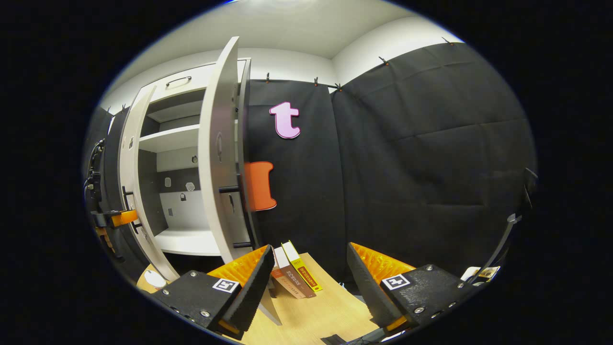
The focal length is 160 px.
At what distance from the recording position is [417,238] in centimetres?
61.1

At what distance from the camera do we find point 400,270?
78mm

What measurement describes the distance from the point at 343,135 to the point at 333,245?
3.060ft

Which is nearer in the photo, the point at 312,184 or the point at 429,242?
the point at 429,242

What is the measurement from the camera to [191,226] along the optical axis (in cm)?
56.6

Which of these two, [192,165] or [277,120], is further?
[277,120]

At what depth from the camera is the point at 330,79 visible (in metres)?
1.38

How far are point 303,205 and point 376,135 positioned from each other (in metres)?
0.67

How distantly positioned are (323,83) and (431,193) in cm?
125.1

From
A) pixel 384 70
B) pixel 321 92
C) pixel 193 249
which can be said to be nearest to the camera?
pixel 193 249

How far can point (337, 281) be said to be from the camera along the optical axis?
1053mm

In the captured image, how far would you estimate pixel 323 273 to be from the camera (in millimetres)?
642

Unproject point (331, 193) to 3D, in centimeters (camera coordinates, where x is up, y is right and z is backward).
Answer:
(-13.2, 16.1, -103.0)

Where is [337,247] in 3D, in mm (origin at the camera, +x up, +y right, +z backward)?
(-624, 233, -1047)

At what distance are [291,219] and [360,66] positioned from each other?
1.76 metres

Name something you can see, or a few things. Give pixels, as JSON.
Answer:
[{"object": "wooden table", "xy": [315, 316]}]

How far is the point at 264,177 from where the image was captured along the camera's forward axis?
0.84 meters

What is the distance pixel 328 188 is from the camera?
102.4cm
